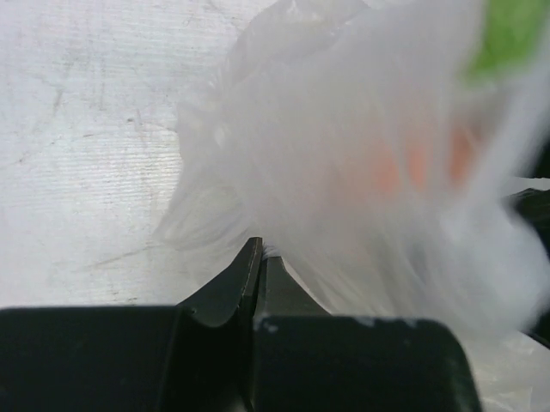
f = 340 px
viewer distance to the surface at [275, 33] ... 270 millimeters
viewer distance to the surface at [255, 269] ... 107 millimeters
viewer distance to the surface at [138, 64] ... 244 millimeters
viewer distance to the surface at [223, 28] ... 260 millimeters
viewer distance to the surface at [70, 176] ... 232 millimeters
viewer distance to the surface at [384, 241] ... 290 millimeters
